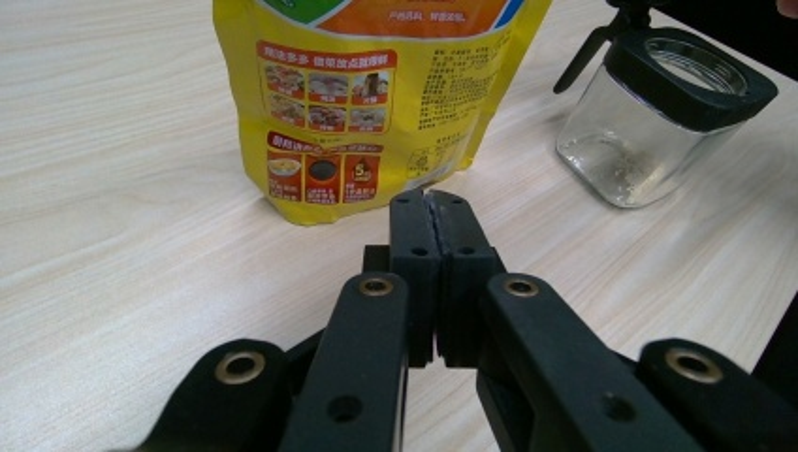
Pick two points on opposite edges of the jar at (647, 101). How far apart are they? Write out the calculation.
Real size ≈ 8.2 cm
Opposite edges: (604, 58), (704, 158)
Apparent size = sqrt((704 - 604)^2 + (158 - 58)^2) = 141 px
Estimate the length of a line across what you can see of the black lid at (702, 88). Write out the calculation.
Real size ≈ 7.9 cm
Opposite edges: (618, 38), (750, 117)
Apparent size = sqrt((750 - 618)^2 + (117 - 38)^2) = 154 px
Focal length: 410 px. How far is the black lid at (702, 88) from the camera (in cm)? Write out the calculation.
Depth = focal length * real size / apparent size = 410 * 7.9 / 154 = 21.0 cm
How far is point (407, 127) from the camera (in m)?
0.18
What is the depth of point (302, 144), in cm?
17.8
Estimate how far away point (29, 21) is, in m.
0.27
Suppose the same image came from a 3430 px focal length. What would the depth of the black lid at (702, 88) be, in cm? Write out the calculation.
Depth = focal length * real size / apparent size = 3430 * 7.9 / 154 = 176.0 cm
